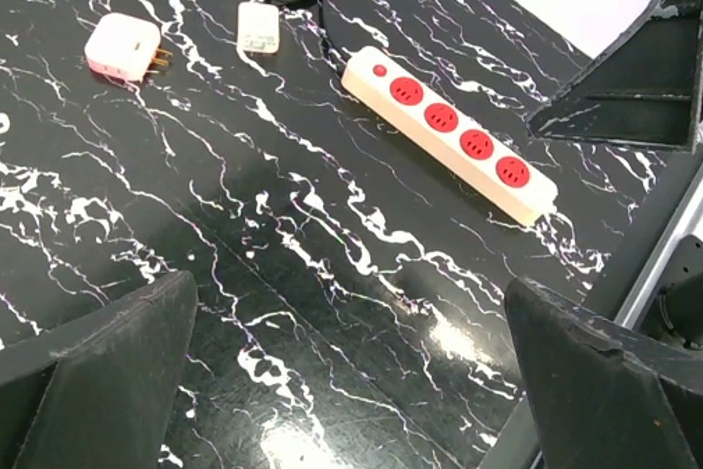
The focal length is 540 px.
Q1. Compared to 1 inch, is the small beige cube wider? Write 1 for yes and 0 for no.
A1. 1

